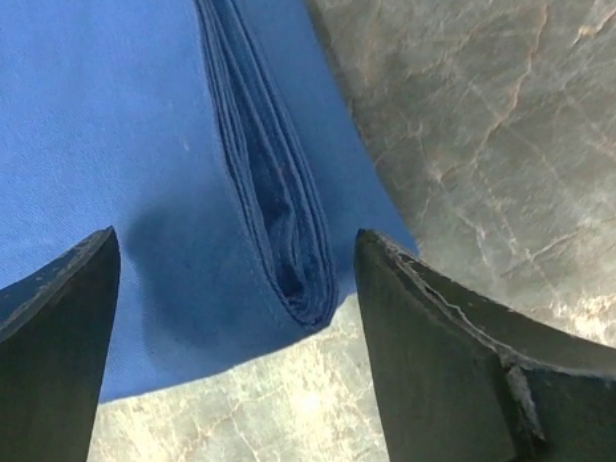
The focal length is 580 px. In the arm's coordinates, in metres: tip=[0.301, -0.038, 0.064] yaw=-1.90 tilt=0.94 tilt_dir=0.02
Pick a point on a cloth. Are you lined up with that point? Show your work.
Cloth: pixel (47, 75)
Spot straight below the gripper: (235, 240)
Offset right in the image: about -0.061 m
Offset up in the image: about 0.047 m
Image right, in the arm's axes = (cos(yaw), sin(yaw)) = (cos(-1.90), sin(-1.90)) = (-0.323, -0.946)
Image up, in the arm's axes = (-sin(yaw), cos(yaw)) = (0.946, -0.323)
Move = offset right * image right + offset up * image up = -0.061 * (-0.323, -0.946) + 0.047 * (0.946, -0.323) = (0.064, 0.043) m
New position = tip + move = (0.301, -0.038) + (0.064, 0.043) = (0.365, 0.005) m
Length of the move = sqrt(0.064^2 + 0.043^2) = 0.077 m
Lined up (within 0.02 m)? 0.077 >= 0.02, so no
